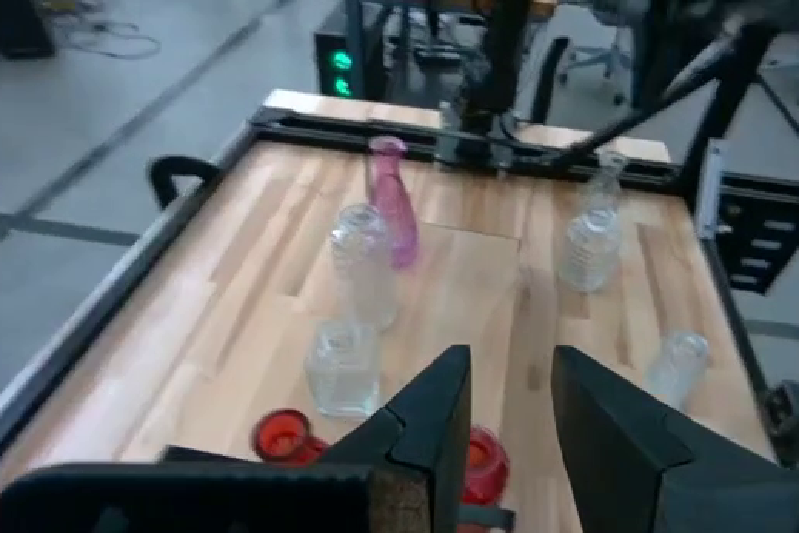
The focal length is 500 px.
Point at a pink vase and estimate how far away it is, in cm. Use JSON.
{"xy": [388, 193], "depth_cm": 54.2}
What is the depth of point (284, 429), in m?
0.32
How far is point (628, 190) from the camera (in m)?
0.84
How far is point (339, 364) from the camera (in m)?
0.40
